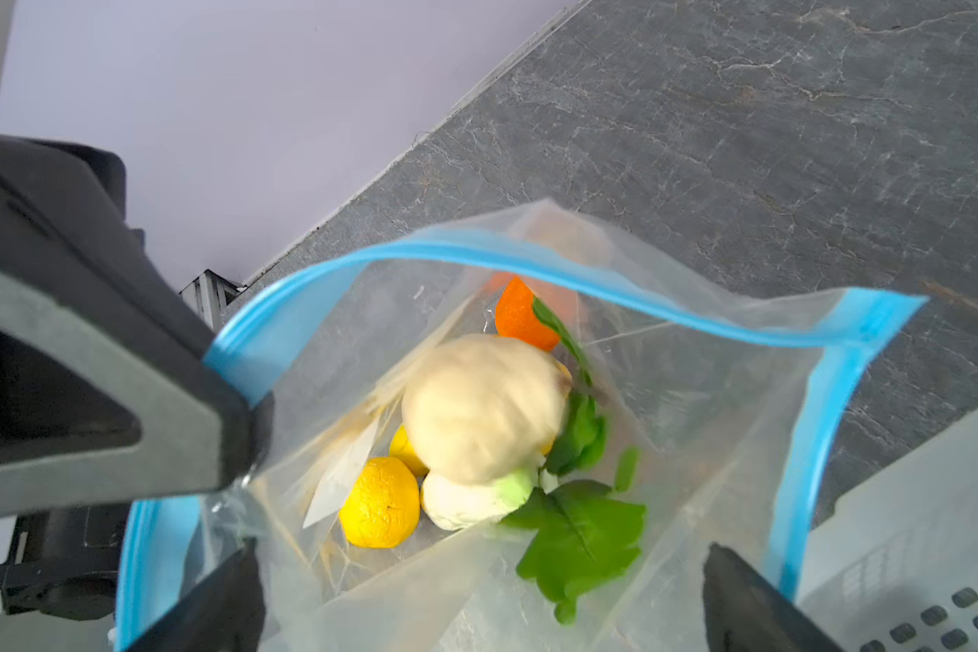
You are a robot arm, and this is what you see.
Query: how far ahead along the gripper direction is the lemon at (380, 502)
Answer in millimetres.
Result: 157 mm
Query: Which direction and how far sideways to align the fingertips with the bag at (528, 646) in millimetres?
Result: right 31 mm
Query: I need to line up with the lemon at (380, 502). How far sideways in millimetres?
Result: left 61 mm
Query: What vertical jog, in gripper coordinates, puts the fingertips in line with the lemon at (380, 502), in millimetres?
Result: down 155 mm
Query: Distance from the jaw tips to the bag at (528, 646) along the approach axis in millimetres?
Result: 110 mm
